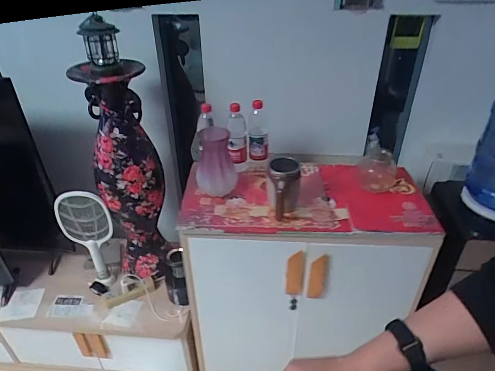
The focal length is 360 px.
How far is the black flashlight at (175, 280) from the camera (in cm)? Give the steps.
Opposite edges: (173, 248), (179, 305)
Real span ≈ 20.4 cm
Span in the image = √((179 - 173)² + (305 - 248)²) = 57 px
Depth = focal length · real span / span in the image = 360 · 20.4 / 57 = 128.8 cm
